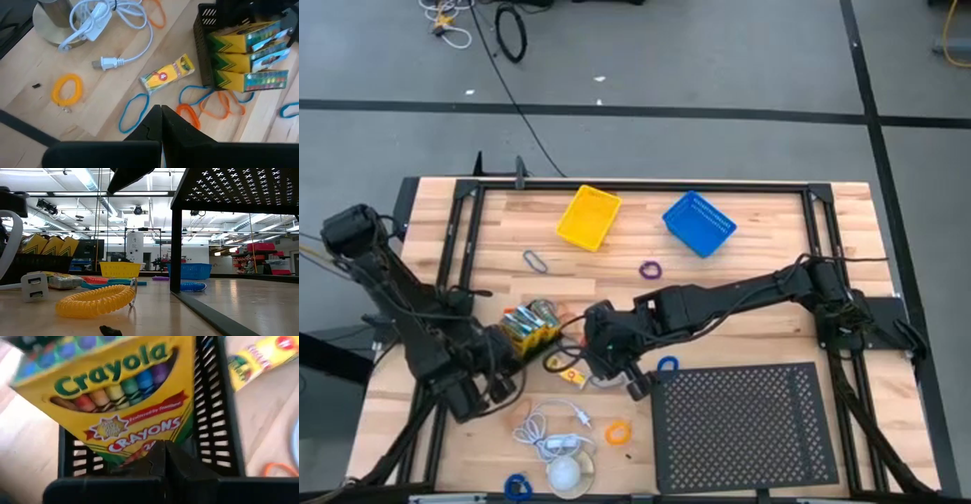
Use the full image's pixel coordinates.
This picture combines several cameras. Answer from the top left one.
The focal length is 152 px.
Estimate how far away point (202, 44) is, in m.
0.26
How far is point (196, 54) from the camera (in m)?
0.30
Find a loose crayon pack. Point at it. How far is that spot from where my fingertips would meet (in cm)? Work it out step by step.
Where the fingertips would meet: at (162, 110), depth ≈ 10.9 cm
Loose crayon pack: at (167, 75), depth ≈ 26.2 cm
Ahead = object depth - fingertip depth = 26.2 - 10.9 = 15.3 cm
Right of the fingertips ≈ 2.3 cm
Down from the fingertips ≈ -3.5 cm
Distance = √(ahead² + right² + down²) = √(15.3² + 2.3² + (-3.5)²) = 15.9 cm
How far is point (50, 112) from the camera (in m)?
0.24
